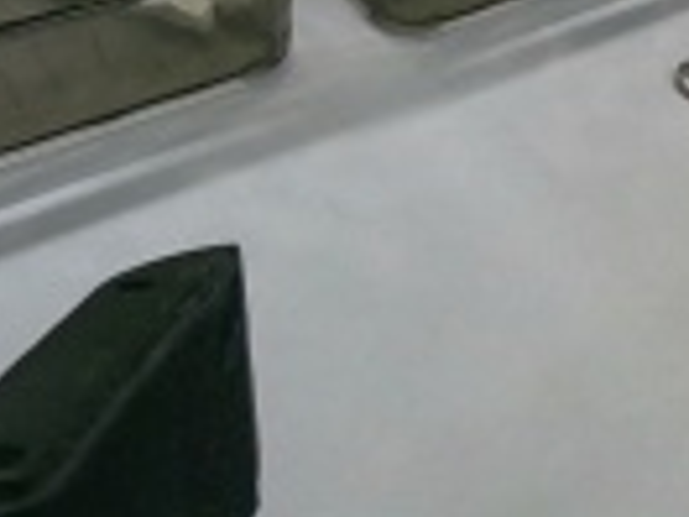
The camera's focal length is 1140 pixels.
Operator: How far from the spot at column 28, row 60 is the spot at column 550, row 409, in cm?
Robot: approx. 11.6 centimetres
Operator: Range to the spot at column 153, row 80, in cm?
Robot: approx. 24.4 centimetres
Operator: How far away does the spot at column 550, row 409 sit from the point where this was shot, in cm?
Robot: approx. 21.0 centimetres
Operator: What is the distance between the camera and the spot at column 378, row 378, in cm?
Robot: approx. 21.1 centimetres
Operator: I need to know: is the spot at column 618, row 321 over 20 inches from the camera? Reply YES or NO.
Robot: NO
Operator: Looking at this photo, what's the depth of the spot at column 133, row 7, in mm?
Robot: approx. 228 millimetres
